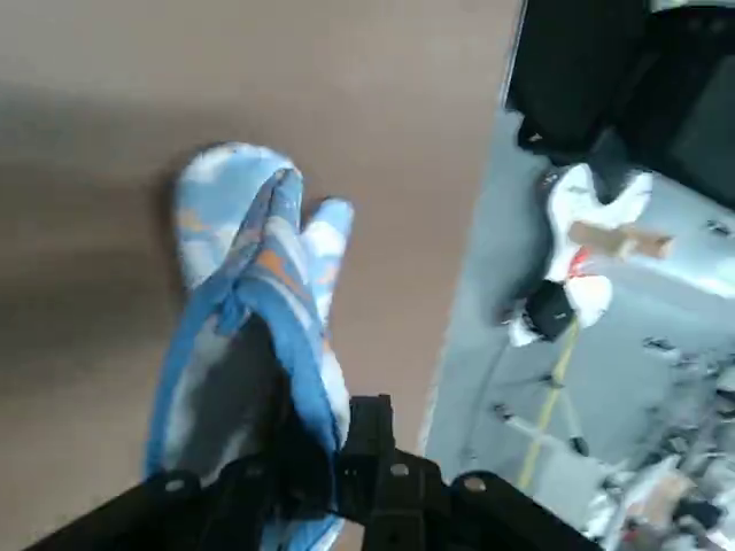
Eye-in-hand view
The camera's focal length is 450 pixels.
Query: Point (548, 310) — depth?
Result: Close to 1910 millimeters.
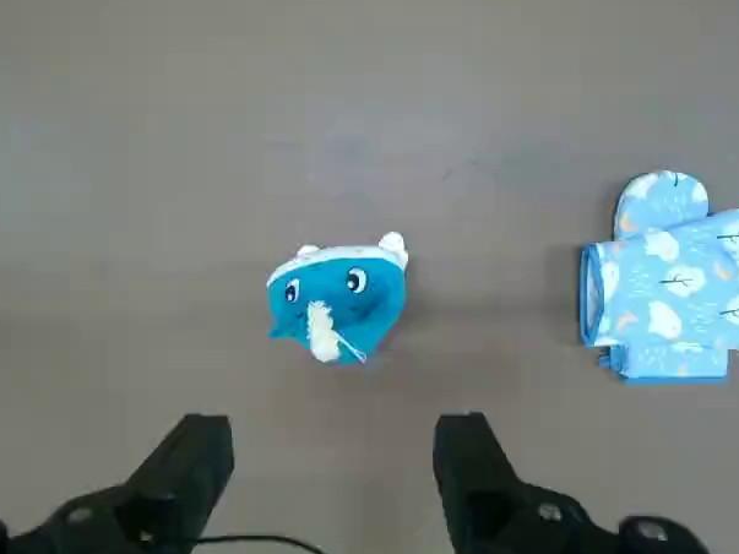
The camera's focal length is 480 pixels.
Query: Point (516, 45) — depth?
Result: Close to 564 millimeters.
